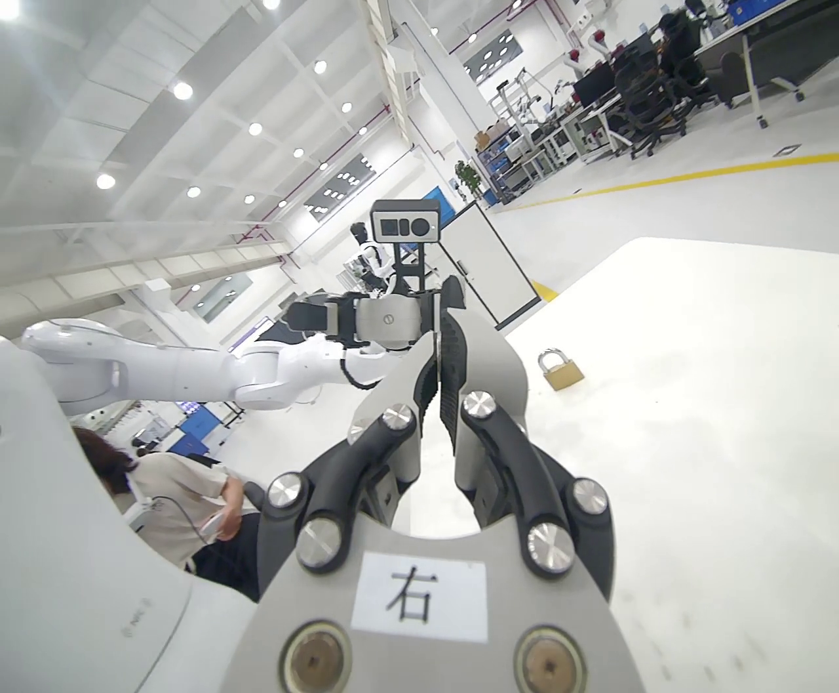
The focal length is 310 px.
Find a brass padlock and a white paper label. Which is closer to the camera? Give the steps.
Brass padlock: at (560, 376), depth ≈ 42.5 cm
White paper label: at (406, 595), depth ≈ 5.2 cm
Comparison: 5.2 < 42.5
Closer: white paper label
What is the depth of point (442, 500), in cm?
43.6
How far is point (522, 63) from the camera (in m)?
5.463
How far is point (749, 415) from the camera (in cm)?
24.7
